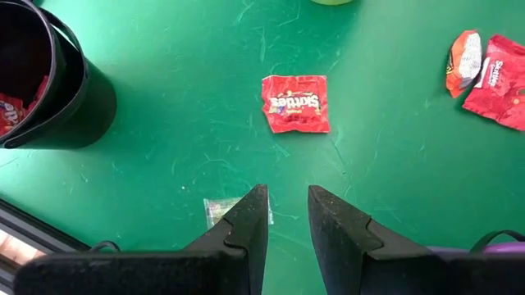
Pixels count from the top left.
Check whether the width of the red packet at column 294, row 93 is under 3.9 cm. nope
